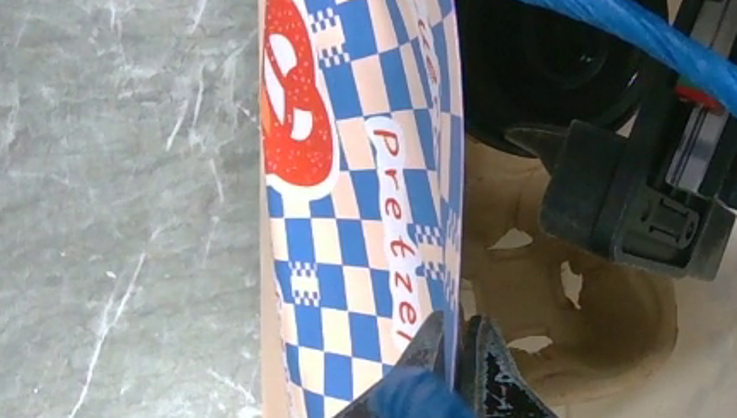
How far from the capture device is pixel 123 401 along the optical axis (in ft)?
1.183

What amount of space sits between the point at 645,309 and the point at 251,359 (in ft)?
0.611

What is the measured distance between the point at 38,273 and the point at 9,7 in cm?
11.9

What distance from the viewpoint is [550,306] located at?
301mm

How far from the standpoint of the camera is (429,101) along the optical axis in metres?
0.144

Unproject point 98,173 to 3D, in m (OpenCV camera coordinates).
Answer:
(-0.120, -0.016, 0.361)

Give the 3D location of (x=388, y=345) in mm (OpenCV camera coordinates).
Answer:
(4, 28, 154)

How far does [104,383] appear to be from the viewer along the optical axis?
0.360 m

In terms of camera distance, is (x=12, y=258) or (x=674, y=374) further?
(x=12, y=258)

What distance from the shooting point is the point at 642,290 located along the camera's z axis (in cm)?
29.3

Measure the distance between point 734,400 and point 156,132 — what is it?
28.6 cm

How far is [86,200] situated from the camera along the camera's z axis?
14.21 inches

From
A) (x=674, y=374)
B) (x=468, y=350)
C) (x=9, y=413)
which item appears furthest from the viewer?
(x=9, y=413)

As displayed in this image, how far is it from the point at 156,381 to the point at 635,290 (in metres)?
0.224

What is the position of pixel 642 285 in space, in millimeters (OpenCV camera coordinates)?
(114, 32, 293)

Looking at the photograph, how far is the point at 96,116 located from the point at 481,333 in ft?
0.923

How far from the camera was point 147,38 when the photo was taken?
1.191 ft

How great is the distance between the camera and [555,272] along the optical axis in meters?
0.300

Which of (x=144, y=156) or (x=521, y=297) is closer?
(x=521, y=297)

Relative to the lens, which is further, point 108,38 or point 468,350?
point 108,38

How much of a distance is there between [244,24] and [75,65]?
0.077 meters

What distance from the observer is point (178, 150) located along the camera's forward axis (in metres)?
0.363

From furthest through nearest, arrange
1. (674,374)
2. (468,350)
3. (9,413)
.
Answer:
(9,413), (674,374), (468,350)
